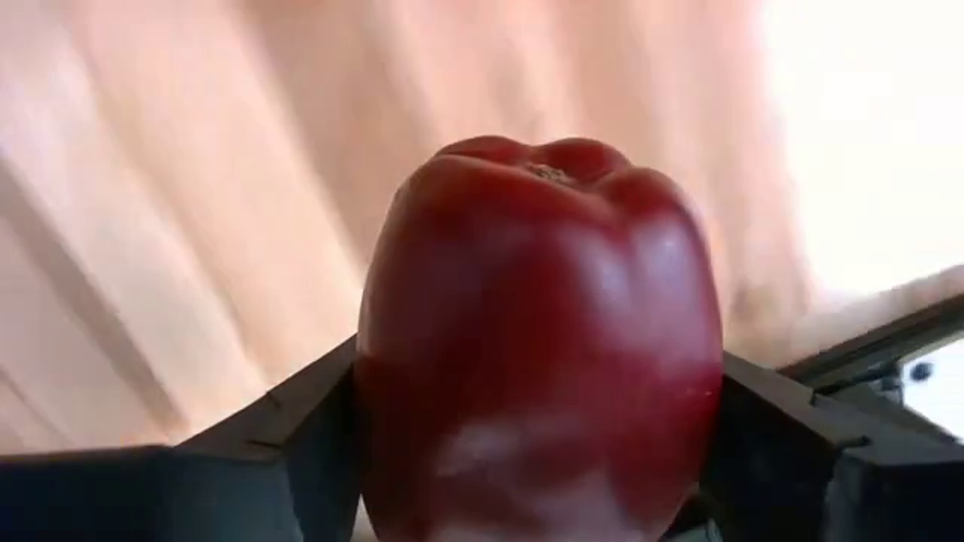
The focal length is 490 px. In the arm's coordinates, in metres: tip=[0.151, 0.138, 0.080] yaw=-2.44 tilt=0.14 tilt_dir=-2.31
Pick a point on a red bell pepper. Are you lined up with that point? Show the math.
Red bell pepper: at (539, 366)
Where the gripper would land: (537, 356)
Gap right in the picture ≈ -0.009 m
Gap up in the picture ≈ 0.019 m, ignoring height (the point only appears below the landing spot because of the viewpoint)
Picture right, in the arm's axes = (cos(yaw), sin(yaw)) = (cos(-2.44), sin(-2.44)) = (-0.764, -0.645)
Picture up, in the arm's axes = (-sin(yaw), cos(yaw)) = (0.645, -0.764)
Move = gap right × picture right + gap up × picture up = -0.009 × (-0.764, -0.645) + 0.019 × (0.645, -0.764) = (0.019, -0.009) m
Goal = tip + move = (0.151, 0.138) + (0.019, -0.009) = (0.170, 0.129) m
Length of the move = √(0.019² + (-0.009)²) = 0.021 m
Lined up (within 0.02 m)? 0.021 ≥ 0.02, so no
